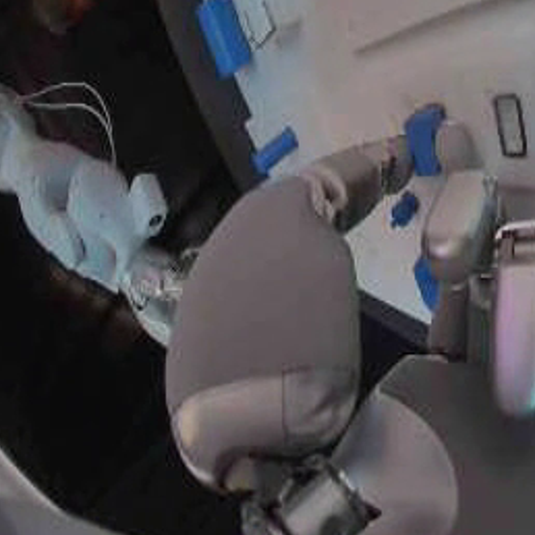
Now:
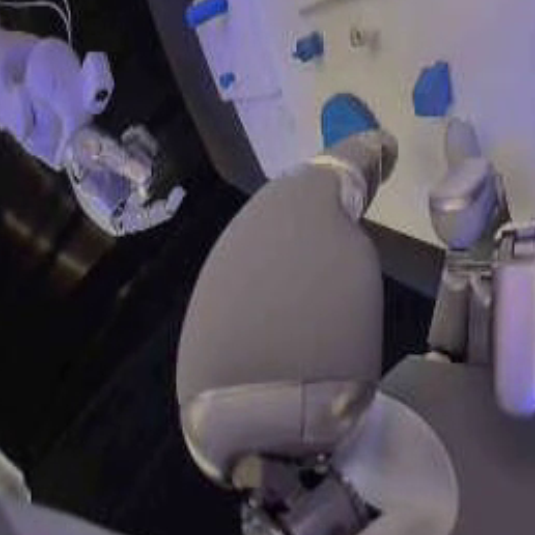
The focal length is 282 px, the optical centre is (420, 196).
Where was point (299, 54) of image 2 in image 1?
[396, 221]
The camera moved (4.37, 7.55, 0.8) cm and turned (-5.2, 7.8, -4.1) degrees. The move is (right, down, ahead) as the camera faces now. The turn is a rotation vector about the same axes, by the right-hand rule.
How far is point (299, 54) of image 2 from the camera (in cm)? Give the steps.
Match in image 1: (396, 221)
Lens distortion: too large to triangulate
Depth by eye ~ 17.5 cm
